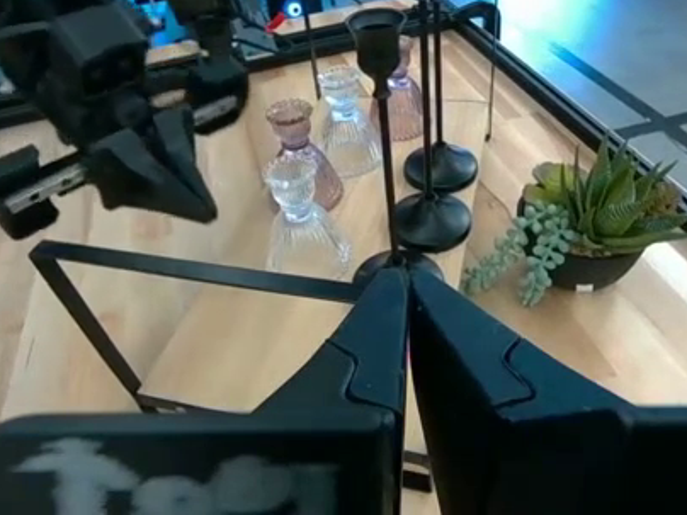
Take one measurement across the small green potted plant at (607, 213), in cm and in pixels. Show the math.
Physical size ≈ 14.9 cm
Edges: (486, 255), (677, 189)
Apparent size = √((677 - 486)² + (255 - 189)²) = 202 px
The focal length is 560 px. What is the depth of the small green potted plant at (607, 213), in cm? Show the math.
Depth = focal length × physical size / apparent size = 560 × 14.9 / 202 = 41.3 cm
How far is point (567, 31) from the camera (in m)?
2.776
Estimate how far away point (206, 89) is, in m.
0.389
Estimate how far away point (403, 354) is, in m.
0.073
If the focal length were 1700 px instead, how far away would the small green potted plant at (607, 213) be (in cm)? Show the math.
Depth = focal length × physical size / apparent size = 1700 × 14.9 / 202 = 125.4 cm
